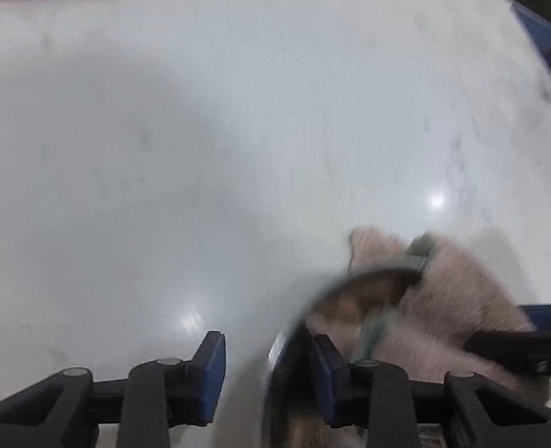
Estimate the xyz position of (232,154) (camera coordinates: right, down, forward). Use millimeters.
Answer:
(-25, -40, 245)

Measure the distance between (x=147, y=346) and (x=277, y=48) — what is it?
0.735 feet

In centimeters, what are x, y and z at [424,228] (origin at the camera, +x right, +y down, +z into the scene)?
(9.6, 0.2, 26.6)

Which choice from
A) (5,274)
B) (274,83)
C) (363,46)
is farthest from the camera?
(363,46)

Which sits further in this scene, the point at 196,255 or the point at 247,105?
the point at 247,105

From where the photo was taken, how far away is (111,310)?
18.8cm

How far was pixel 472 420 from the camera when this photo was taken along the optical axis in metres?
0.069

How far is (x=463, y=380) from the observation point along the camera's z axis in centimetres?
8.8

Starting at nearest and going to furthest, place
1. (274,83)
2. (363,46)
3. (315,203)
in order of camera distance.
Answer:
(315,203) < (274,83) < (363,46)

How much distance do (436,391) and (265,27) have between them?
0.289 meters

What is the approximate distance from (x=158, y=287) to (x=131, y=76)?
137 millimetres

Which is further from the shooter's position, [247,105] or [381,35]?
[381,35]

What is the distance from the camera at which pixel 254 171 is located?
24.5cm

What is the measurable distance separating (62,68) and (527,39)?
55.3 centimetres

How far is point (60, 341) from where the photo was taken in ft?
0.572

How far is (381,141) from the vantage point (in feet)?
0.940

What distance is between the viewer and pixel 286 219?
23.7cm

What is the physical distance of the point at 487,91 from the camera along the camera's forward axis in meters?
0.366

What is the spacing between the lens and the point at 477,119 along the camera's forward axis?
33.8 centimetres

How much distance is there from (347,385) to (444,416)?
1.01 inches

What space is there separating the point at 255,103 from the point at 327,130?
0.050 metres

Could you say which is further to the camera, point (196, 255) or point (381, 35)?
point (381, 35)

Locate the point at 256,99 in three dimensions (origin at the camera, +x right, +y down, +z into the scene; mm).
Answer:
(-12, -80, 269)
